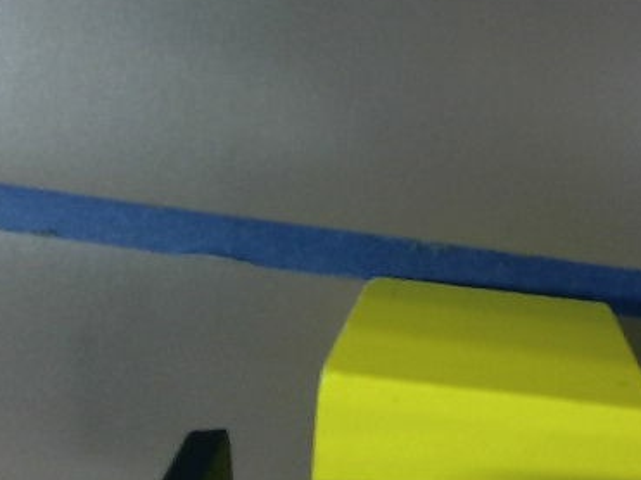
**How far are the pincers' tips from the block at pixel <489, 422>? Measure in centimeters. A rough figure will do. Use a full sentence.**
The distance separating the block at pixel <489, 422> from the fingertips is 5cm.

